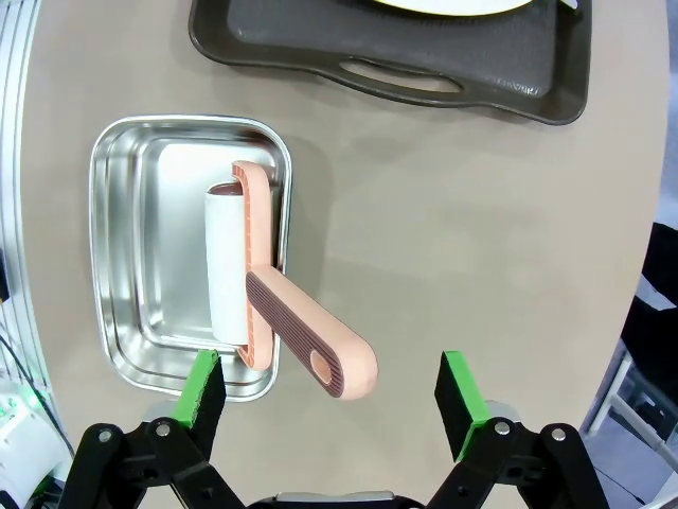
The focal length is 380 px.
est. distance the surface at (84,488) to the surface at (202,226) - 22.6 centimetres
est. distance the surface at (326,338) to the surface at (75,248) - 25.0 centimetres
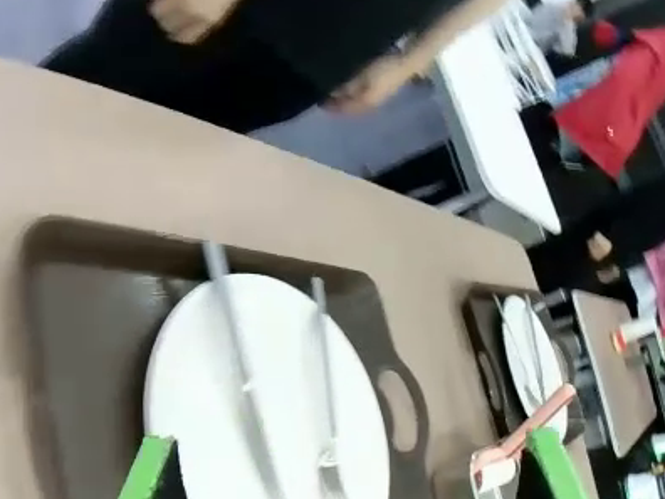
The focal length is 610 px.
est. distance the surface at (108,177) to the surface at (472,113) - 109.9 centimetres
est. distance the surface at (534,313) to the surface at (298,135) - 151.8 centimetres
